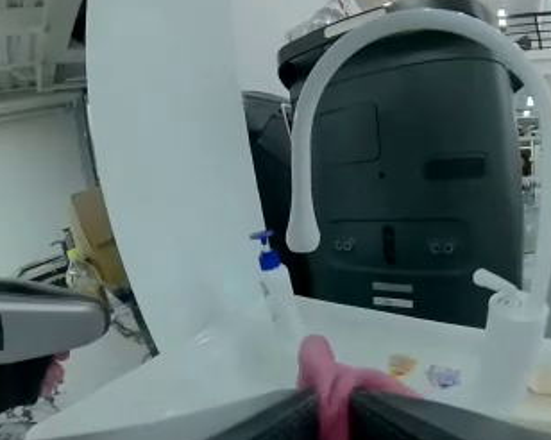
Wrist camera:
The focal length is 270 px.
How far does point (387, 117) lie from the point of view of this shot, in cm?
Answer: 50.1 cm
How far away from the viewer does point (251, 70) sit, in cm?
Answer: 172.7 cm
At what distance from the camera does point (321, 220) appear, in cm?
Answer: 66.7 cm
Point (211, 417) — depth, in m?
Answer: 0.069 m
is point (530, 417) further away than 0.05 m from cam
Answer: yes
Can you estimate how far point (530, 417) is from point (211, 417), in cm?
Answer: 26.9 cm
